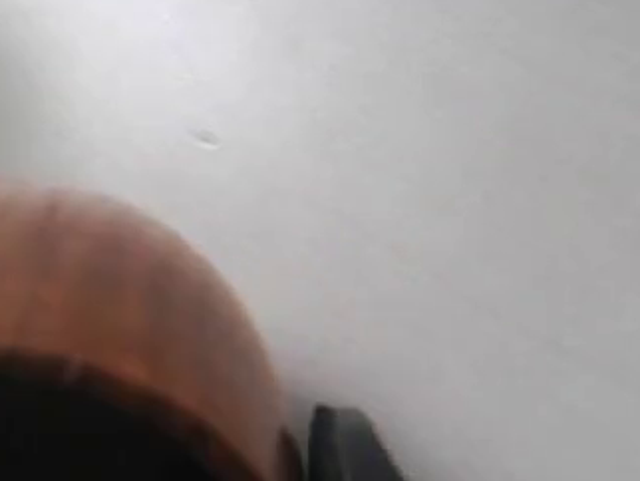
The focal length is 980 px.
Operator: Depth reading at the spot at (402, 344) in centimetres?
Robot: 16.6
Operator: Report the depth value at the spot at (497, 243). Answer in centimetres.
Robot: 16.4
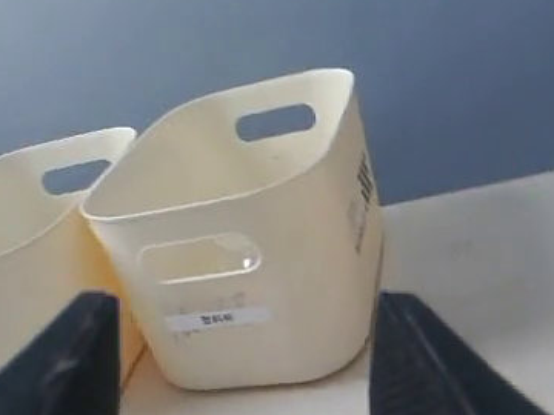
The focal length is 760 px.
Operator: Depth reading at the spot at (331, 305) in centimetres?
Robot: 48.7
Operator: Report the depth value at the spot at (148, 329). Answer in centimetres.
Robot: 51.1
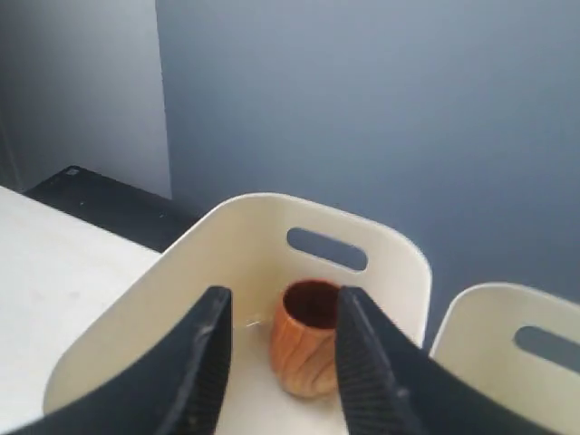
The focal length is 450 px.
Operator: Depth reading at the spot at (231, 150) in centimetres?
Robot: 83.9
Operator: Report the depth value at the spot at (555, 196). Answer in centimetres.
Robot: 59.7
